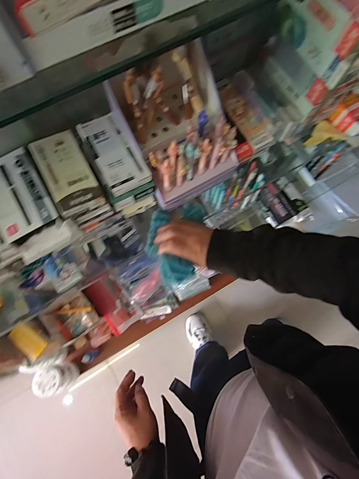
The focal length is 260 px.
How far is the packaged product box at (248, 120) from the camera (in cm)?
54.0
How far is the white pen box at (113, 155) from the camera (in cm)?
44.1
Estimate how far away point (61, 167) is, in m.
0.425
